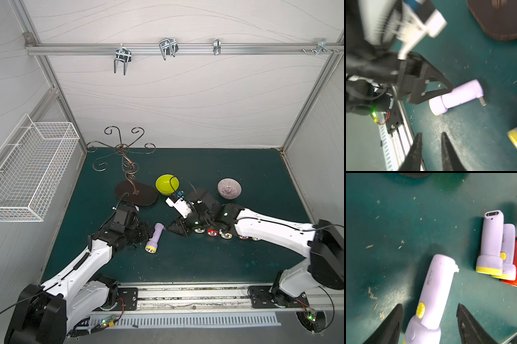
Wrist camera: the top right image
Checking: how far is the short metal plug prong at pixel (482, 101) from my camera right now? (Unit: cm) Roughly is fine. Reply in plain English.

The range from the camera to the short metal plug prong at pixel (482, 101) is 22 centimetres.

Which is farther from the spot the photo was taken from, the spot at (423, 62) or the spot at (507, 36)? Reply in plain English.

Of the two, the spot at (423, 62) and the spot at (507, 36), the farther is the spot at (507, 36).

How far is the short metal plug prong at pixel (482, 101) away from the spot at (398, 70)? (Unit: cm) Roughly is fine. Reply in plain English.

The straight-line distance between the short metal plug prong at pixel (482, 101) and the spot at (398, 70) is 19 centimetres.

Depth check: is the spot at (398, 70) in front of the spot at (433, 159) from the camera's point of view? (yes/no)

Yes.

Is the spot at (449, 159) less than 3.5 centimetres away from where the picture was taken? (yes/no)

No.

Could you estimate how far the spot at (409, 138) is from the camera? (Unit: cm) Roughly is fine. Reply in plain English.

The camera is separated from the spot at (409, 138) by 29 centimetres.

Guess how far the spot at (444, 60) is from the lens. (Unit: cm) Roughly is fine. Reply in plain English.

In camera coordinates, the spot at (444, 60) has a depth of 30 centimetres.

